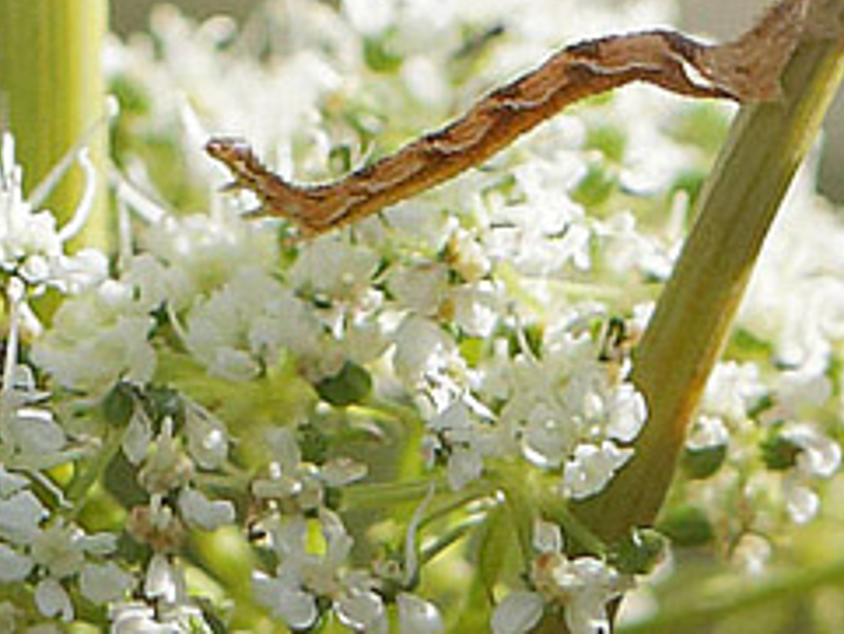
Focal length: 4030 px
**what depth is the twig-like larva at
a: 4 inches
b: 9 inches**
a: 4 inches

